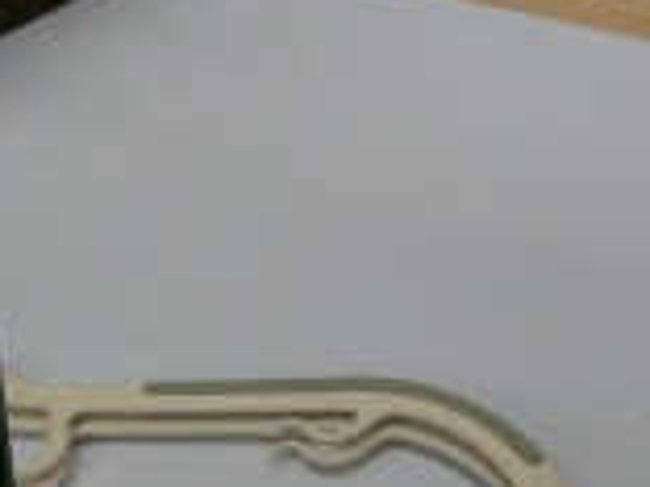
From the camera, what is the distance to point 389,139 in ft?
1.290

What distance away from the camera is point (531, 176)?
1.183 feet

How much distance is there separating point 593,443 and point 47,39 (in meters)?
0.379

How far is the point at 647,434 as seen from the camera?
253 millimetres

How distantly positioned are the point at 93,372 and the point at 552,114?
0.735 feet

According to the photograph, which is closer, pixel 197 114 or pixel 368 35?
pixel 197 114

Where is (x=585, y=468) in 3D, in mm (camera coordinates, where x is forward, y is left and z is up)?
(247, -73, -63)

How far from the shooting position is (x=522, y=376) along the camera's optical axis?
276mm

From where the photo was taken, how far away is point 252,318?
1.015 ft

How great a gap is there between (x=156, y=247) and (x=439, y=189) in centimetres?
11.2

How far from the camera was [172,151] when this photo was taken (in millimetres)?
401

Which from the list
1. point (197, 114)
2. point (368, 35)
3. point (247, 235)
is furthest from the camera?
point (368, 35)

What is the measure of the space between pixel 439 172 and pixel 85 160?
155mm

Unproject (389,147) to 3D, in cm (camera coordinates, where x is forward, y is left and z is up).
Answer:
(38.7, -2.8, 4.0)

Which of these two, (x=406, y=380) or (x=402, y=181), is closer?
(x=406, y=380)

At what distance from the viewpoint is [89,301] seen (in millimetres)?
324

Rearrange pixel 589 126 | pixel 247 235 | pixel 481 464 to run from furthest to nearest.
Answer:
pixel 589 126 → pixel 247 235 → pixel 481 464

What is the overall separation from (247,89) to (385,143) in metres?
0.085

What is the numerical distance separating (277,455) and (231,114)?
0.204 meters

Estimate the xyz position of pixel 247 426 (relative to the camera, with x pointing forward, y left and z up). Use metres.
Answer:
(0.268, 0.023, -0.055)

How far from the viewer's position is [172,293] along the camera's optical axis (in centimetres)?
32.4

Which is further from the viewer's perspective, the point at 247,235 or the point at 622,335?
the point at 247,235

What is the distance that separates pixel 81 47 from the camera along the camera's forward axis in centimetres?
49.3
